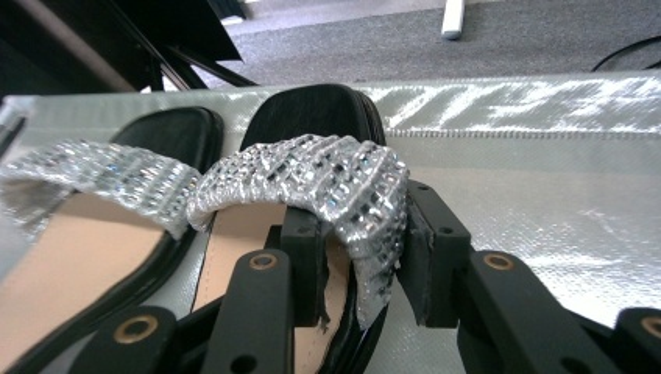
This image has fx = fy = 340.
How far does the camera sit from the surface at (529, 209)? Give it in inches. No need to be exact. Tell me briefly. Roughly 5 in from the viewpoint.
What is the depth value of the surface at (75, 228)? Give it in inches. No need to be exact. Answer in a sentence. The depth is 6 in.
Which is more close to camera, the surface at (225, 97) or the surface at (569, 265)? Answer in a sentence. The surface at (569, 265) is nearer.
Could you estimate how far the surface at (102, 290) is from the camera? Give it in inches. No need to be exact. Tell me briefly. Somewhere near 6 in.
